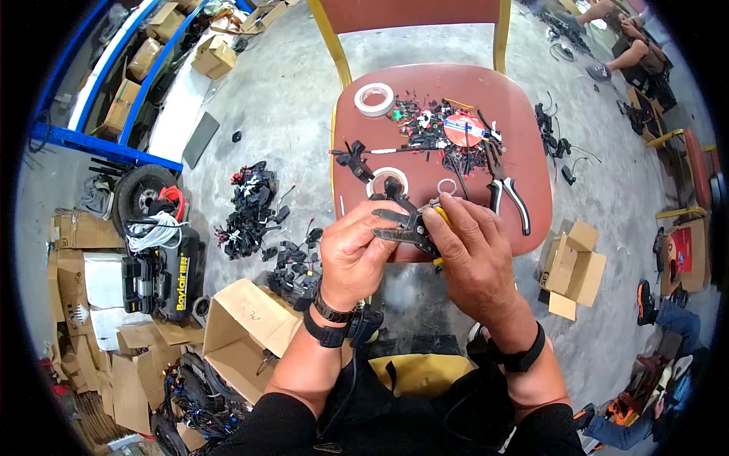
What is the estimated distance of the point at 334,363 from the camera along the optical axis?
0.293 m

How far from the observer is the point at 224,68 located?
3.490 ft

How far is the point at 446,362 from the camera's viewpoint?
50.5cm

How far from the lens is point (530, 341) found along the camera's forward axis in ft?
0.693

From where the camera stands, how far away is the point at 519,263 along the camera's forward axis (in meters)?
0.721

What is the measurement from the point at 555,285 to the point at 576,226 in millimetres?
249

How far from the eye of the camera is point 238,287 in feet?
2.302

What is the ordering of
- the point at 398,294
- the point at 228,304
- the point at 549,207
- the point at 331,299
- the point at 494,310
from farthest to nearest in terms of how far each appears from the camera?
the point at 398,294 → the point at 228,304 → the point at 549,207 → the point at 331,299 → the point at 494,310

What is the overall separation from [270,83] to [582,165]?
1571mm

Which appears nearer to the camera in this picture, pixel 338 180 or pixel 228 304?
pixel 338 180

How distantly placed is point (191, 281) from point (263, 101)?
3.305ft

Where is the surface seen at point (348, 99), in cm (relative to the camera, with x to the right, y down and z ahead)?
(-4.3, -25.5, 39.8)

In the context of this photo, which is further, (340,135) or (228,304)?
(228,304)

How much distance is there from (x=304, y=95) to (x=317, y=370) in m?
1.091

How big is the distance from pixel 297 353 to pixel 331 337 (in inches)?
2.52

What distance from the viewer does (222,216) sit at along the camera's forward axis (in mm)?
998

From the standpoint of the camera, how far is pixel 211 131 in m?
1.068

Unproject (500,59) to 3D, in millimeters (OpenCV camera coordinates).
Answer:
(296, -392, 358)

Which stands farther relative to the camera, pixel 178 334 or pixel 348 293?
pixel 178 334

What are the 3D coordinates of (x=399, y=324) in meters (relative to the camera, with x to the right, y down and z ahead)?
(0.105, 0.334, 0.794)

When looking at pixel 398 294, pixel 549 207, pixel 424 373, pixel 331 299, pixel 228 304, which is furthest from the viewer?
pixel 398 294

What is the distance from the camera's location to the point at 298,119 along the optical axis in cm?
93.3

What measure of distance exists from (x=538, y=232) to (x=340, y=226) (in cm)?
30.9
